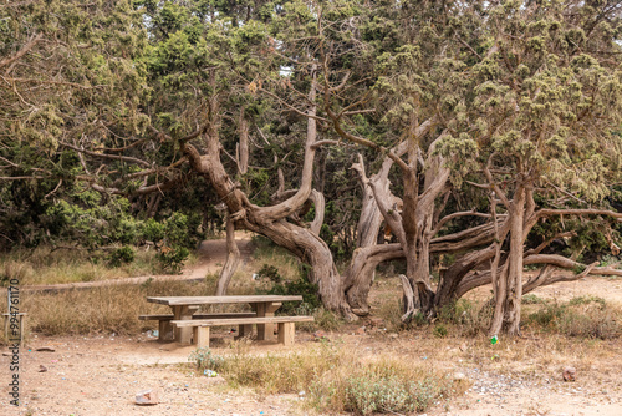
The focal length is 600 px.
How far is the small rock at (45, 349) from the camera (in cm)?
785.5
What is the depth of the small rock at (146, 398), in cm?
543.4
